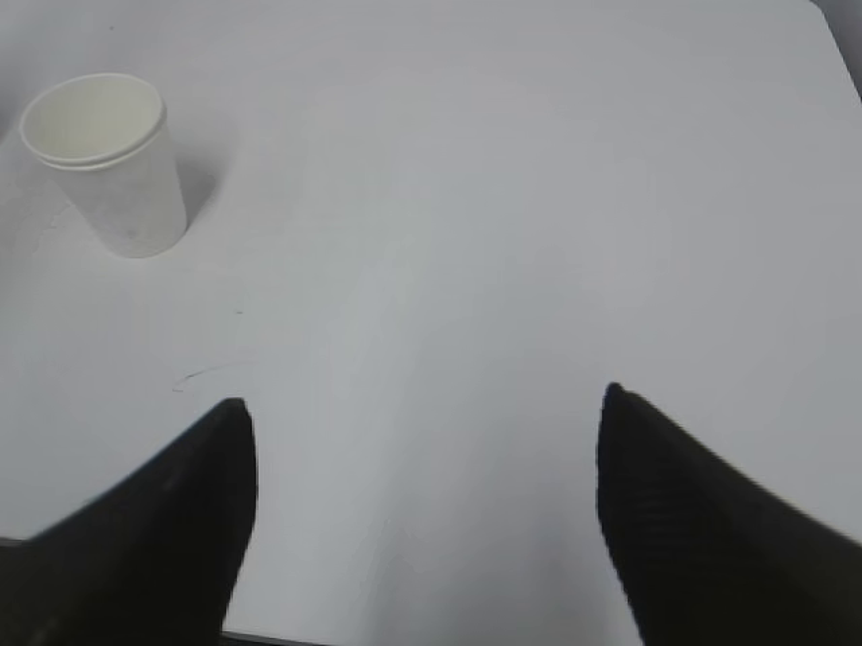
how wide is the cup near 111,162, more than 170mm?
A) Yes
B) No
B
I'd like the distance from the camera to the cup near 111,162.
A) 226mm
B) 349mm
B
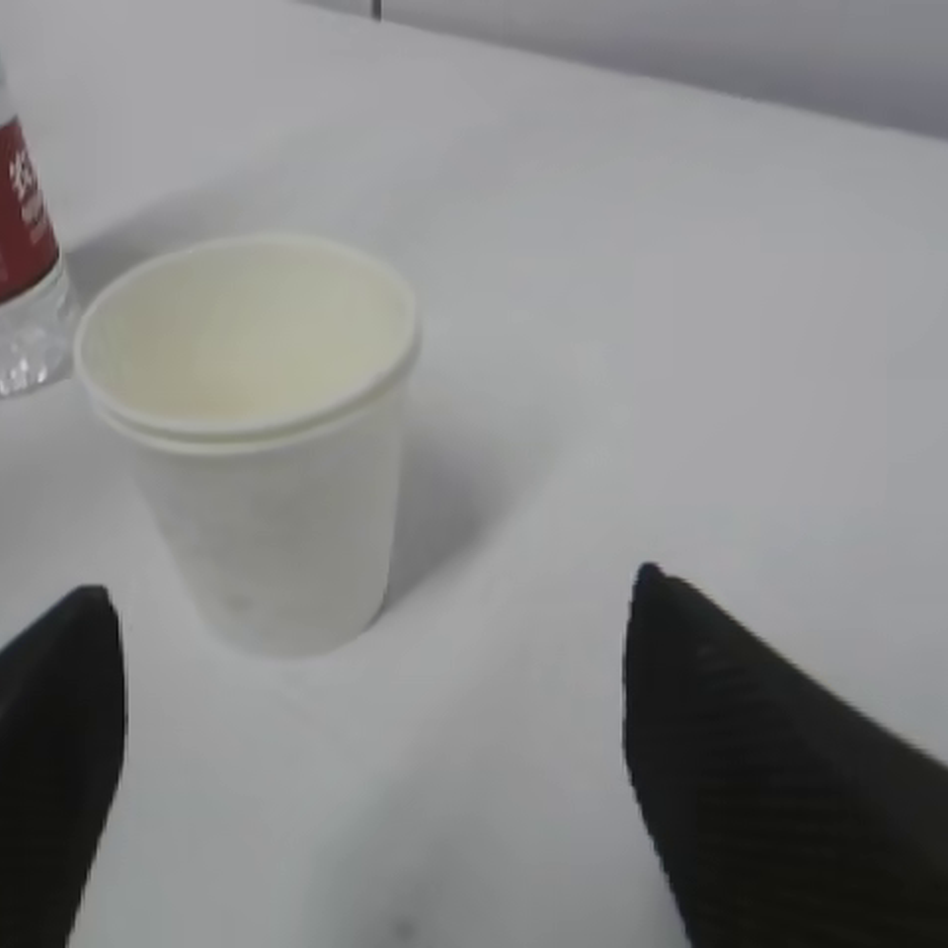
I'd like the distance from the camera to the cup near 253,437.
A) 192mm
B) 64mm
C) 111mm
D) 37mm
A
